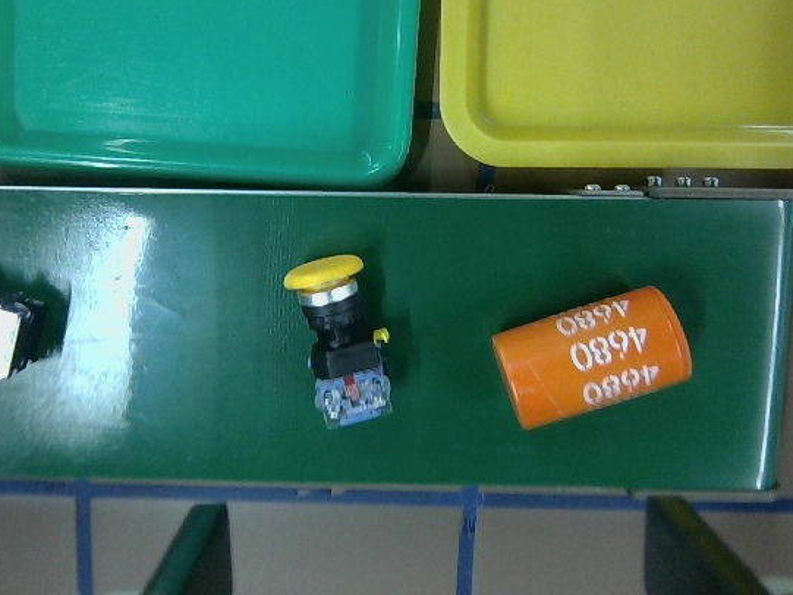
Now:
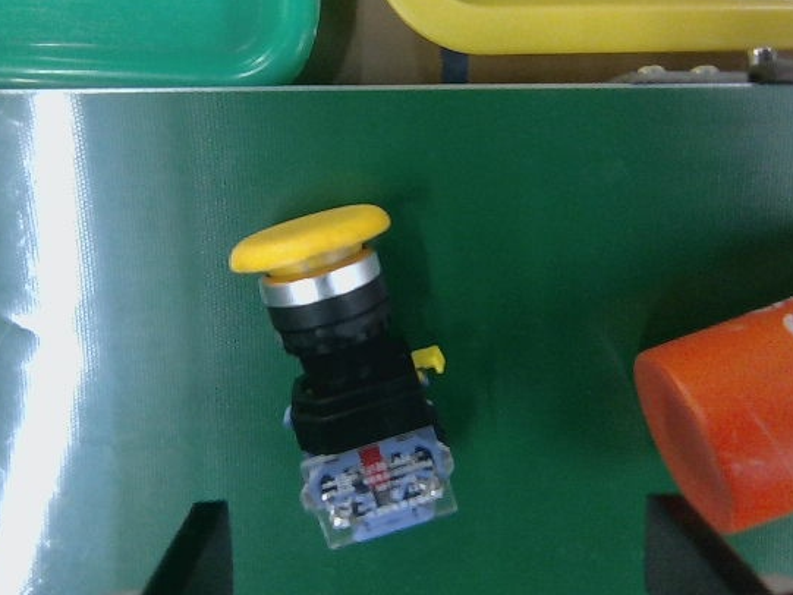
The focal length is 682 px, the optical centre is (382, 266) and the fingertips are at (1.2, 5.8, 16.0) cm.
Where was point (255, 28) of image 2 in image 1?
[371, 143]
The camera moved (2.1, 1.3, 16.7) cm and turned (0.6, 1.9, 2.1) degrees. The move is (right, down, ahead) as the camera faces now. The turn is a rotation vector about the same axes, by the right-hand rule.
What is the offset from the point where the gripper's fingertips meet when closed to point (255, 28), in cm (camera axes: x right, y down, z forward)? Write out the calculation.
In image 1: (371, 143)
Lens distortion: small
Corrected for the turn = (371, 143) rotated by (-0.6, -1.9, -2.1) degrees = (344, 151)
Parallax in y = 151 - 28 = 123 px
Pixels from centre = 151 - 266 = -115 px
Depth = (focal length × move down - pixels from centre × move ahead) / parallax = (682 × 1.3 - (-115) × 16.7) / 123 = (886.6 - (-1920.5)) / 123 = 2807.1 / 123 = 22.8 cm
Right of the camera = (x - centre x) × depth / focal length = (255 - 382) × 22.8 / 682 = -4.2 cm
Down from the camera = (y - centre y) × depth / focal length = (28 - 266) × 22.8 / 682 = -8.0 cm
From the fingertips = (right, down, depth) - fingertips = (-4.2, -8.0, 22.8) - (1.2, 5.8, 16.0) = (-5.4, -13.8, 6.8) cm
Between the fingers? no
